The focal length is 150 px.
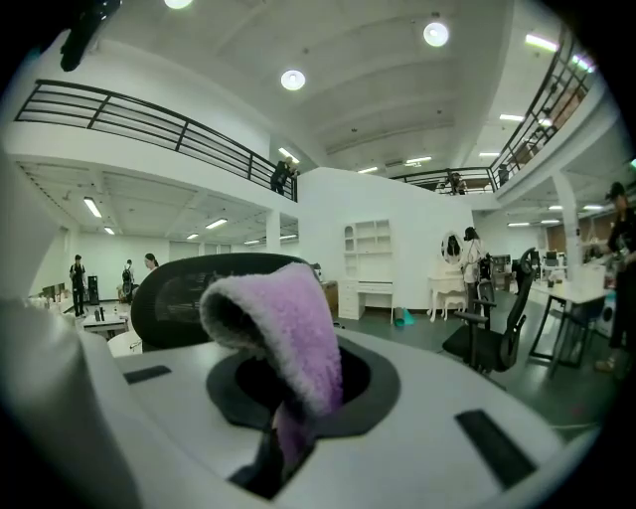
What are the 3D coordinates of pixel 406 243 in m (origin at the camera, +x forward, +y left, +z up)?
(2.397, -1.705, 0.172)

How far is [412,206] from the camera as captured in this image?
2.38 meters

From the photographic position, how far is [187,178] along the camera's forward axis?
1632 millimetres

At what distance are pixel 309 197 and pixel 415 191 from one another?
2.38 metres

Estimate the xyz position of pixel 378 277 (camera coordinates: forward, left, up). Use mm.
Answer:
(2587, -1226, -462)

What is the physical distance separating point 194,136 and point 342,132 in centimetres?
489.7

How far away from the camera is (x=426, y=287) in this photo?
2208 mm

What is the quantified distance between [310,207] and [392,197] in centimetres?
186.2

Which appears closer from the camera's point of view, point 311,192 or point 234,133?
point 234,133

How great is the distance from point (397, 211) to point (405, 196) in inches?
13.85

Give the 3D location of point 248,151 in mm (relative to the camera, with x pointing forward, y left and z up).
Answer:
(2648, 1299, 2114)

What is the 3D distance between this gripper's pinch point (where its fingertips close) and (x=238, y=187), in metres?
2.87

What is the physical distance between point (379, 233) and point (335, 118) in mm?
4383

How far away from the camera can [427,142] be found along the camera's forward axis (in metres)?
4.05

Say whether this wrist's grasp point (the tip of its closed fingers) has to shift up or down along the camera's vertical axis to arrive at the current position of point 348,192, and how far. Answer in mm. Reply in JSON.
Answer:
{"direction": "up", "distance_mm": 1355}

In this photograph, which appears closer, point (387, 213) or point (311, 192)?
point (387, 213)

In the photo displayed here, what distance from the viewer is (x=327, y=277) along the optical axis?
320.0 centimetres

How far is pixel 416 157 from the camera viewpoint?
4.93 m

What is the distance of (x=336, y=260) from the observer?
3091 mm

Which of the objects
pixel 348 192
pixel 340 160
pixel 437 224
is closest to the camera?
pixel 437 224

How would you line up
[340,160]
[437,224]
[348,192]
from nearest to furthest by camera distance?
1. [437,224]
2. [348,192]
3. [340,160]

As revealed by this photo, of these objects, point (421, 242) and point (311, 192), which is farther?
point (311, 192)

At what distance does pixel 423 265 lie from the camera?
2249 mm

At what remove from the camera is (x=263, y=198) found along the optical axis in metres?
2.87

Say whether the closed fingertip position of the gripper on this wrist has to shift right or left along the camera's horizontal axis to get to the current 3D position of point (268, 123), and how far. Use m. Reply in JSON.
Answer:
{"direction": "left", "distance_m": 1.067}

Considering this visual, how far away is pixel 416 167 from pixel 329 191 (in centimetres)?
543.4

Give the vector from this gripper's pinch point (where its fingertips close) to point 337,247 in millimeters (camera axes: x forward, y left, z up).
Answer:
(2985, -553, 172)
